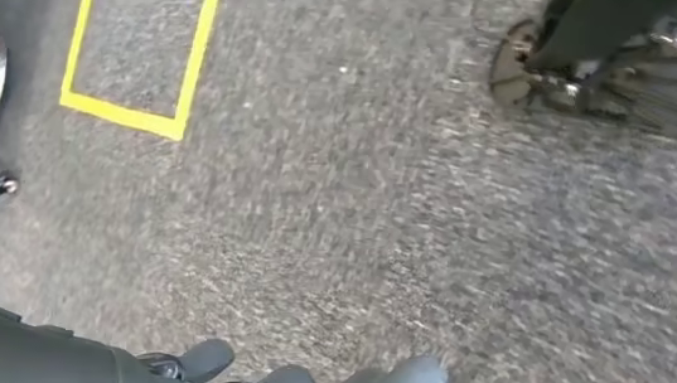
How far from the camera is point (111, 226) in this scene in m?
1.328

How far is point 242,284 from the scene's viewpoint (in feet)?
3.387

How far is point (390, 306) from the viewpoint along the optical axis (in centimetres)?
84.2

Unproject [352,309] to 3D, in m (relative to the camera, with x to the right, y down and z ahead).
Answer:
(0.020, 0.185, 0.879)

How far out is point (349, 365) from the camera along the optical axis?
2.843 ft

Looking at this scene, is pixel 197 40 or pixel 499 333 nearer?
pixel 499 333

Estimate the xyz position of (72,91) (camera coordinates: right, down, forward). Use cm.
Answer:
(-75.9, -28.7, 155.3)

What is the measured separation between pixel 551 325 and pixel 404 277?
21.3 cm

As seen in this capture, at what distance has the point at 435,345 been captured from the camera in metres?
0.788

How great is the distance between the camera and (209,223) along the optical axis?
1.115 meters

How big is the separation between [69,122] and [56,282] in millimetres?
450

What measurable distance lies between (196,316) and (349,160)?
0.459 metres

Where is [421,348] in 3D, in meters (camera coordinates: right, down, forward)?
(0.115, 0.222, 0.799)

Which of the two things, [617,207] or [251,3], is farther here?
[251,3]

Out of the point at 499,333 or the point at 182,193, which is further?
the point at 182,193

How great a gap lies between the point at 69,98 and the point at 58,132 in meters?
0.107

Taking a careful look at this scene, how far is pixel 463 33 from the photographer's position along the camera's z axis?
2.781 ft

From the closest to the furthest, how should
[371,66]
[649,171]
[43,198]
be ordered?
[649,171], [371,66], [43,198]

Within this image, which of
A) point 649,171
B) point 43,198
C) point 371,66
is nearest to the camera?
point 649,171

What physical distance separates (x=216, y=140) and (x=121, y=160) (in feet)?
1.138

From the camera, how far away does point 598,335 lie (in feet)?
2.207

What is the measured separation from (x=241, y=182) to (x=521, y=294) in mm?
563

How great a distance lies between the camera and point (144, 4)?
139.0cm
